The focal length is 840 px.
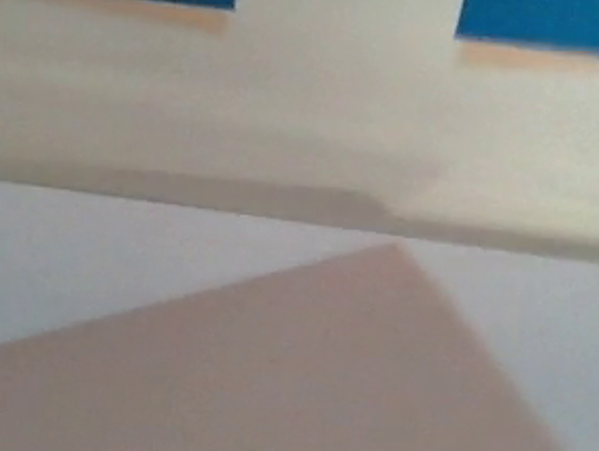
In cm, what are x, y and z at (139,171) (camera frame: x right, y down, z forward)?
(-10.8, -3.6, 55.6)

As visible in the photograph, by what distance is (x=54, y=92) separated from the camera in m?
0.527

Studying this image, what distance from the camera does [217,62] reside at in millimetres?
505

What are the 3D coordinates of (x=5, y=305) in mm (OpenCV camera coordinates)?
(-161, 44, 448)

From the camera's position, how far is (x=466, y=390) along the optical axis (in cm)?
43.5

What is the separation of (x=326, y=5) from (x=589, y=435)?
0.268 m

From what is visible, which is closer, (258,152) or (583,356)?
(583,356)

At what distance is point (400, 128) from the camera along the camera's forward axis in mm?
521

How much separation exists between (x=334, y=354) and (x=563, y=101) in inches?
8.02

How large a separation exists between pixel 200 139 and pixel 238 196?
0.049 meters

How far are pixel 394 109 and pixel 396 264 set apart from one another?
0.094m

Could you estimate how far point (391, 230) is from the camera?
22.29 inches

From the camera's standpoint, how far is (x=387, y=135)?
52.3 centimetres

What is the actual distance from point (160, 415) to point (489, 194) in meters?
0.260

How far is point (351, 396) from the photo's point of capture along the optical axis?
425 mm

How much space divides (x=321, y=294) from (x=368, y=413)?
0.275 ft

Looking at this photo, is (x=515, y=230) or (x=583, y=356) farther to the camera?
(x=515, y=230)

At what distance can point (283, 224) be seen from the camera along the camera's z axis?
0.522 meters

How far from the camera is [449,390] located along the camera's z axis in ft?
1.423

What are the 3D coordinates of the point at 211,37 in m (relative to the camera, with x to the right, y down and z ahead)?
(-0.053, -0.111, 0.495)
